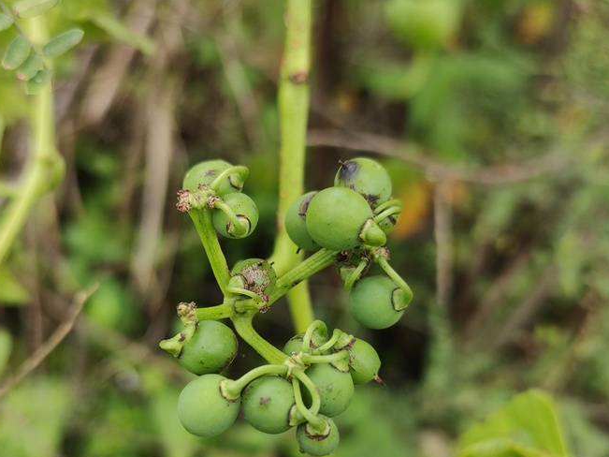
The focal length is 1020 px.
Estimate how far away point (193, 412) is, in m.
0.148
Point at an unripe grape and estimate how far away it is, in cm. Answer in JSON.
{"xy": [337, 218], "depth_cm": 14.4}
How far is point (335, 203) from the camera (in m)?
0.144
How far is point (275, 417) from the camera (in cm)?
14.6
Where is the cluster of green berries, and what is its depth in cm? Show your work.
Pixel: (253, 291)
Edge pixels: (250, 423), (341, 165)
Apparent size = √((341 - 250)² + (423 - 165)²) = 274 px
Actual size ≈ 4.0 cm
Distance = focal length · actual size / apparent size = 1020 · 4.0 / 274 = 14.9 cm
